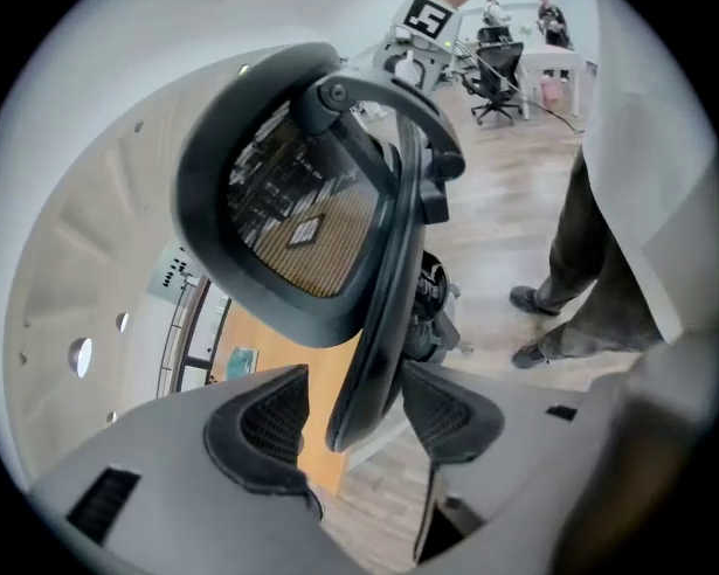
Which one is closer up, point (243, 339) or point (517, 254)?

Of point (243, 339) and point (517, 254), the camera is closer to point (243, 339).

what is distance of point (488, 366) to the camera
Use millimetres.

From where the picture was taken, point (488, 366) is about 786 mm away.

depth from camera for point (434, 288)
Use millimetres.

In camera coordinates, point (434, 288) has a depth of 417 mm.

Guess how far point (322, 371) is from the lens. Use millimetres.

The camera sees point (322, 371) at a depth of 434 mm.

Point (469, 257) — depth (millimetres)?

The camera is separated from point (469, 257) by 1060 mm.

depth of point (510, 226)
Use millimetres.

The z-distance from the camera to point (510, 226) is 945 mm.

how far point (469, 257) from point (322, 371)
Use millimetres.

distance from point (469, 257) to point (322, 371) is roughly 1122 mm

